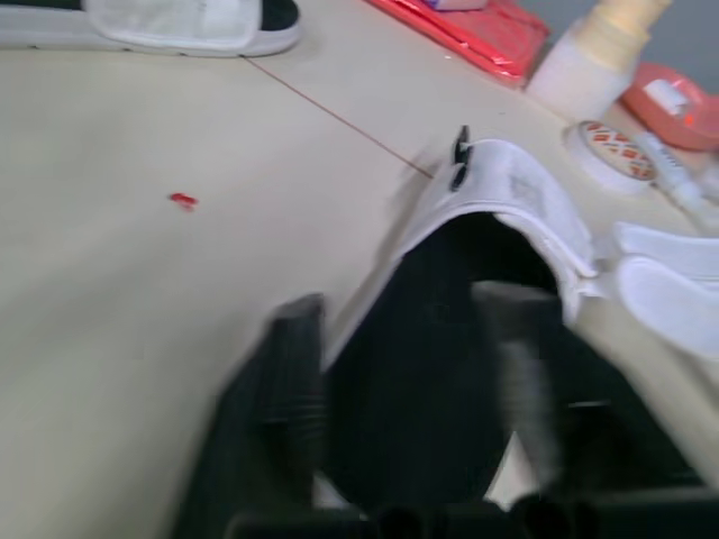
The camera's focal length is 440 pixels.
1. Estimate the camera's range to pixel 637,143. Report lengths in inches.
17.0 inches
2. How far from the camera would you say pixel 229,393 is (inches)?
2.8 inches
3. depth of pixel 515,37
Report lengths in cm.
46.7 centimeters
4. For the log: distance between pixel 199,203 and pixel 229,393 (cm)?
15.5 centimeters
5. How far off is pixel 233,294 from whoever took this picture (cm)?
18.8 centimeters
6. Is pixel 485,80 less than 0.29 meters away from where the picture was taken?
no
